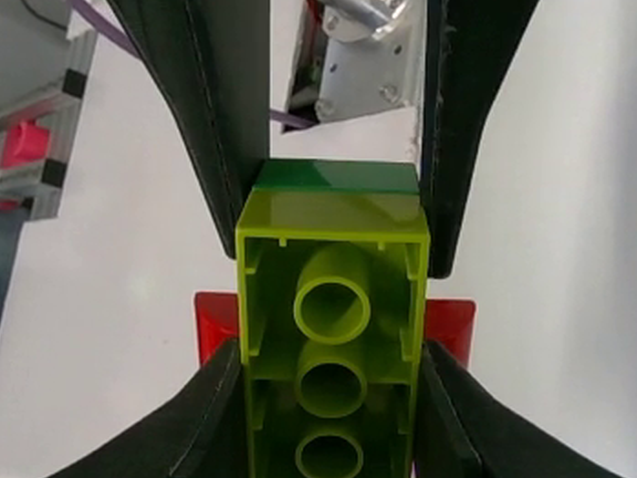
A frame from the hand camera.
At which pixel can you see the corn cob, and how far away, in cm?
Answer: no corn cob in this image
Where in the image do you see a yellow-green brick, and how far from the camera (in cm)?
Answer: (333, 376), 13.4 centimeters
